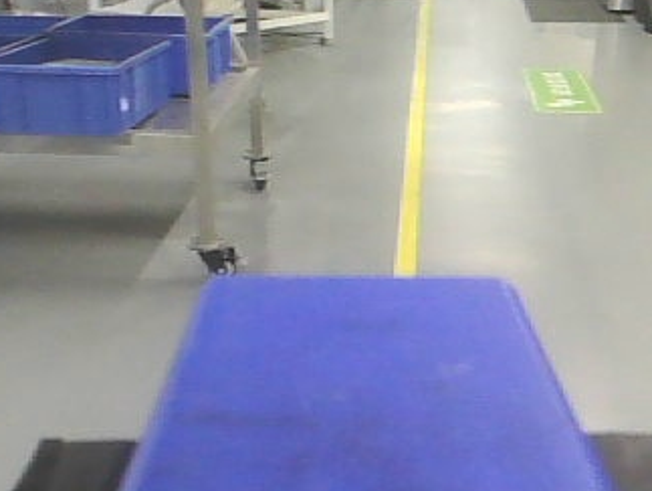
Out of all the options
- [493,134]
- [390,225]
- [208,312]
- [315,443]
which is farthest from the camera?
[493,134]

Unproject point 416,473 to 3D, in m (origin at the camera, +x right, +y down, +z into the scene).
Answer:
(0.007, 0.018, 0.080)

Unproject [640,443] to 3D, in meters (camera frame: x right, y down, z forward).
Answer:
(0.032, 0.020, 0.104)

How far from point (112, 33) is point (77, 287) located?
737 mm

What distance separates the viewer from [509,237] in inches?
106.83

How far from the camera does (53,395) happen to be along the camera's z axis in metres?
2.033

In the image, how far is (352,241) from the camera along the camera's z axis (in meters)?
2.719

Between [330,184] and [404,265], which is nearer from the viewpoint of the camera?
[404,265]

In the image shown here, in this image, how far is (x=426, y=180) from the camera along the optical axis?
10.356 feet

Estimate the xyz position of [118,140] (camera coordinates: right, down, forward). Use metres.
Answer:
(-0.484, -0.246, 2.383)

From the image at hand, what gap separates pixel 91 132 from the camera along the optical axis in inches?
92.55

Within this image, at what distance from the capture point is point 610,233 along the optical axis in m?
2.727

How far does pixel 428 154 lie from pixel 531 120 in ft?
1.798

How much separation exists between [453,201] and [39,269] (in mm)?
1183

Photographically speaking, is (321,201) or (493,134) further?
(493,134)

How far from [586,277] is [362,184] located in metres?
0.873

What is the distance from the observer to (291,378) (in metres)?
0.094

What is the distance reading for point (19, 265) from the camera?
103.09 inches

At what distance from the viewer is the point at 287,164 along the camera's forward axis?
3.322 m

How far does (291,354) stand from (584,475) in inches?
1.22

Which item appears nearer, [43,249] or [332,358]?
[332,358]

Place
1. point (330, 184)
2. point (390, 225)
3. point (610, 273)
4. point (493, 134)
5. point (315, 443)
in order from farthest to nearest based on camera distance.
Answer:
point (493, 134)
point (330, 184)
point (390, 225)
point (610, 273)
point (315, 443)

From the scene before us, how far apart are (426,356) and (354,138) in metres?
3.481
